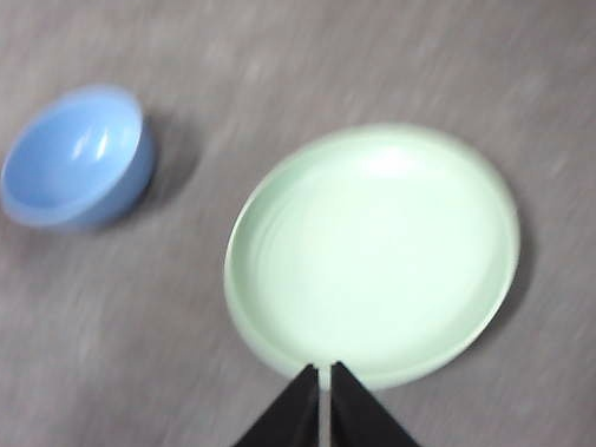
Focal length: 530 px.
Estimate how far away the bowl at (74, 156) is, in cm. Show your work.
Actual size ≈ 13.4 cm
Edge pixels: (6, 157), (155, 157)
Apparent size = 155 − 6 = 149 px
Depth = focal length × actual size ÷ apparent size = 530 × 13.4 ÷ 149 = 47.7 cm
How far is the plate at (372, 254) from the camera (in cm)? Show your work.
Actual size ≈ 19.8 cm
Edge pixels: (230, 235), (514, 273)
Apparent size = √((514 − 230)² + (273 − 235)²) = 287 px
Depth = focal length × actual size ÷ apparent size = 530 × 19.8 ÷ 287 = 36.6 cm
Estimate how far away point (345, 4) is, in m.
0.52
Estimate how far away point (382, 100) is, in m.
0.45
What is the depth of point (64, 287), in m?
0.45
